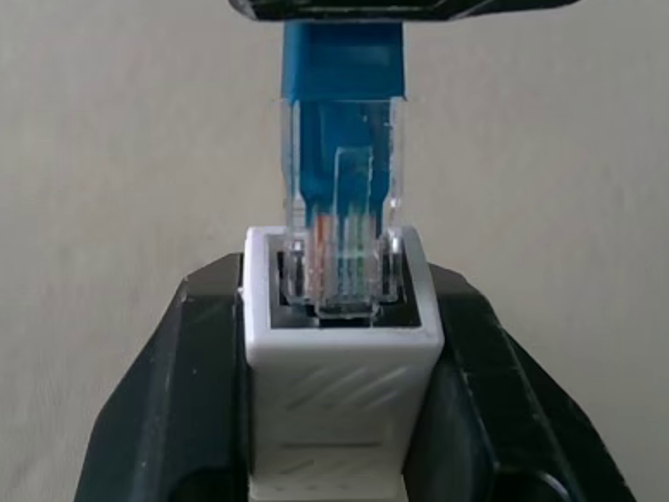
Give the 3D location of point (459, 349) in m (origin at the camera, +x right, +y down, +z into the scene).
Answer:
(0.013, 0.010, 0.072)

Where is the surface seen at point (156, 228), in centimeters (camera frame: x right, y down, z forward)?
(-3.0, -0.4, 11.2)

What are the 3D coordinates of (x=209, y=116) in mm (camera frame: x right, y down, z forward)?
(-23, -25, 124)

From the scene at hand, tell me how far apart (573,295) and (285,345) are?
0.234 ft

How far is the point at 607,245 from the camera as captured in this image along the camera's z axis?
130 millimetres

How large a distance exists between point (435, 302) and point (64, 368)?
0.057 meters

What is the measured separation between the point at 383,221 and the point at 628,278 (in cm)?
7.3

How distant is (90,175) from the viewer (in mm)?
113

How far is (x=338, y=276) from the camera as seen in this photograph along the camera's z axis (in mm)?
72

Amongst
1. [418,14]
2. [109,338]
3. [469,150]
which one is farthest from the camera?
[469,150]

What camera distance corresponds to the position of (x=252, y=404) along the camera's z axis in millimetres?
73

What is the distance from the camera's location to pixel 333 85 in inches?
2.76

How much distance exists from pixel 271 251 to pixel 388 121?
2.0 cm

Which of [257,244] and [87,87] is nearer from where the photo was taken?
[257,244]

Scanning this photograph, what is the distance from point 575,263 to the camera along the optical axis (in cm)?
12.7

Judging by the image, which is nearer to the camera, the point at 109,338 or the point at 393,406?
the point at 393,406

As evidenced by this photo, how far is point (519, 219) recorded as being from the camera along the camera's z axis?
12.8 cm

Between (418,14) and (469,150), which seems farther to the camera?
(469,150)

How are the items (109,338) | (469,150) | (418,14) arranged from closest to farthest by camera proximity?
1. (418,14)
2. (109,338)
3. (469,150)

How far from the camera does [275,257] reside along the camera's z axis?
0.077m

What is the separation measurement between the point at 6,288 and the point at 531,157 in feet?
0.322

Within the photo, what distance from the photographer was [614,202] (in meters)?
0.136

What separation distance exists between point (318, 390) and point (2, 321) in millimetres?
55
